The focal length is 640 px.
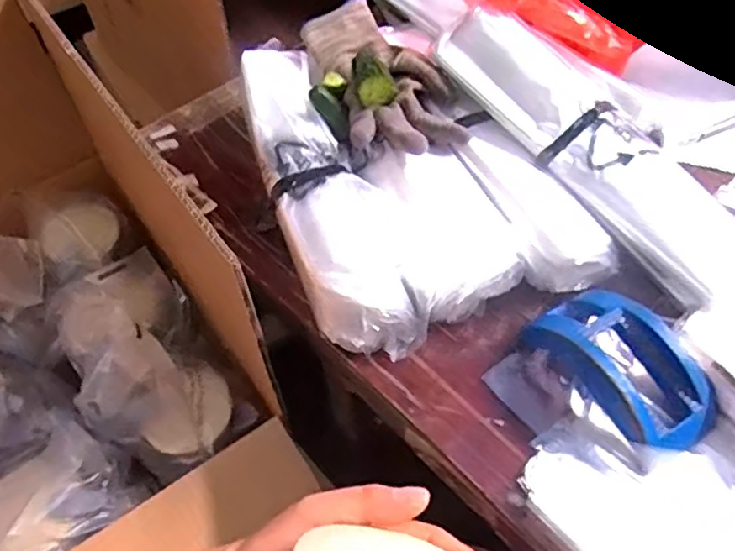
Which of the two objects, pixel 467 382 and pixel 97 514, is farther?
pixel 97 514

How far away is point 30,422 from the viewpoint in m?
0.645

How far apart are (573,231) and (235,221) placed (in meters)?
0.292

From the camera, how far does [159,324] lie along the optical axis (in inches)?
26.19

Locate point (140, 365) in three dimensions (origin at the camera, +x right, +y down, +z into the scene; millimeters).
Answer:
(-199, 79, 563)

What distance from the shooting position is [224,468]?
577mm

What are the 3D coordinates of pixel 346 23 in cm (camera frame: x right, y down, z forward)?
(-2.0, -23.3, 59.1)

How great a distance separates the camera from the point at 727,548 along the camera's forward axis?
1.288 ft

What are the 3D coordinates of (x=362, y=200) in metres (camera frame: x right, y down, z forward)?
(-0.004, -0.058, 0.495)

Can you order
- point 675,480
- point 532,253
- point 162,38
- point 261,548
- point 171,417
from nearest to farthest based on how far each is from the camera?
point 261,548 < point 675,480 < point 532,253 < point 171,417 < point 162,38

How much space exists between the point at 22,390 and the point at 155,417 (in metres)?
0.156

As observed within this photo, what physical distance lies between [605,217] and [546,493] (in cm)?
21.1

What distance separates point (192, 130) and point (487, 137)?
0.296 metres

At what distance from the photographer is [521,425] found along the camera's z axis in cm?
44.6

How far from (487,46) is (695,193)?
8.32 inches

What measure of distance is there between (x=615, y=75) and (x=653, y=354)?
0.275 metres

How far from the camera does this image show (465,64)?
0.541 meters

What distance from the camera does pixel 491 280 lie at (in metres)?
0.468

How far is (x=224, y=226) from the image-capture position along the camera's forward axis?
1.883 feet

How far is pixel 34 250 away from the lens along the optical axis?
612 millimetres

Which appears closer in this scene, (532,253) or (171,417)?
(532,253)

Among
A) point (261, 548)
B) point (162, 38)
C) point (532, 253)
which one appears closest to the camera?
point (261, 548)

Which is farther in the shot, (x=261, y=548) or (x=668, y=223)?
(x=668, y=223)
